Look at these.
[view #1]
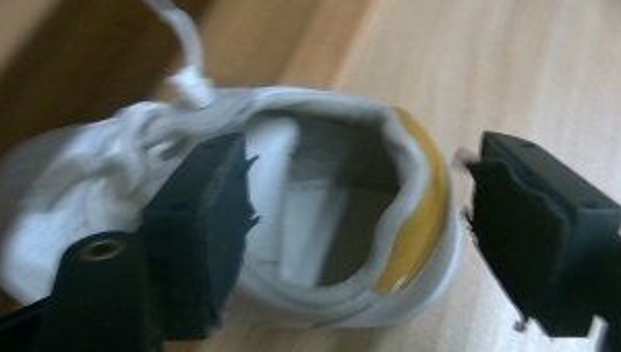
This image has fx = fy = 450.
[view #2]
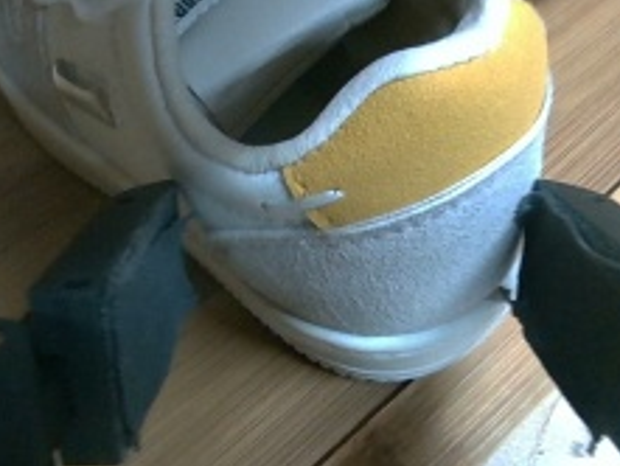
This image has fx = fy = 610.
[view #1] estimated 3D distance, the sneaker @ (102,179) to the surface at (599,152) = 192 mm
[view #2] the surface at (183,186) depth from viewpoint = 98 mm
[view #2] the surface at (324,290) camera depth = 114 mm
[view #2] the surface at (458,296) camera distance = 101 mm
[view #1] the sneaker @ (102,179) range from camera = 161 mm
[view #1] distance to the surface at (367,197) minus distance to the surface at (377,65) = -28 mm
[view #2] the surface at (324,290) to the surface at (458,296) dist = 26 mm
